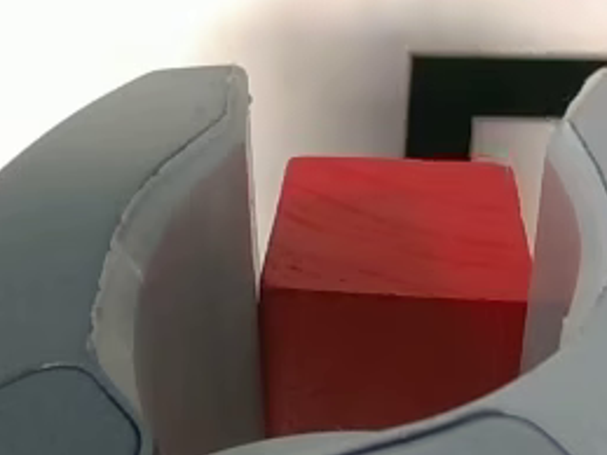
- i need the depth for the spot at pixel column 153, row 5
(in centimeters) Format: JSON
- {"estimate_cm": 23}
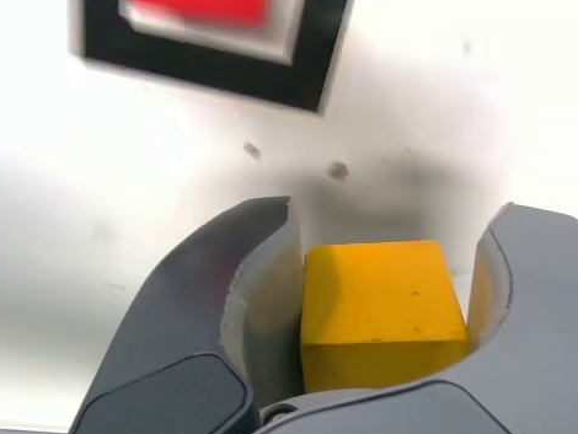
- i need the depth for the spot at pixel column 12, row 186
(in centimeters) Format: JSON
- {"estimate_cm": 22}
